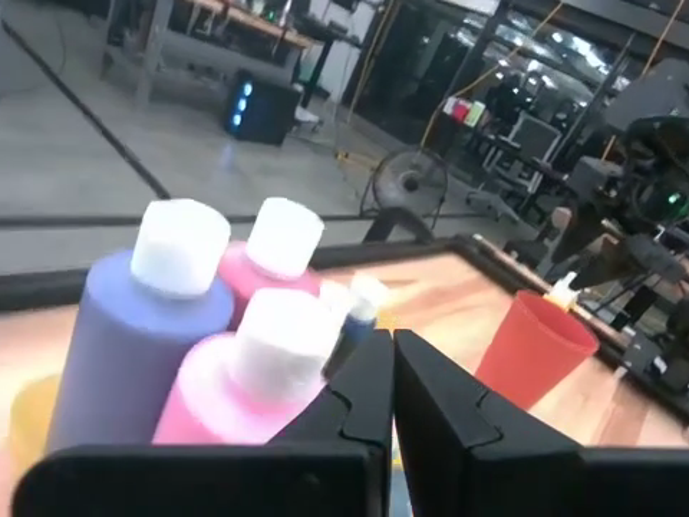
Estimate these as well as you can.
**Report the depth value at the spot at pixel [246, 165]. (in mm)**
About 3347 mm.

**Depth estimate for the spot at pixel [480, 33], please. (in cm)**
Estimated at 432.8 cm.

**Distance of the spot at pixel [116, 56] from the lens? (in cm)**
Roughly 356.7 cm.

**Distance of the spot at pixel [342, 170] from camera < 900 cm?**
yes

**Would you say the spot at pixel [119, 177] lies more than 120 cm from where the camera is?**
yes

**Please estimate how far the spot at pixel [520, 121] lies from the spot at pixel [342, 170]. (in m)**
The distance is about 1.689 m.

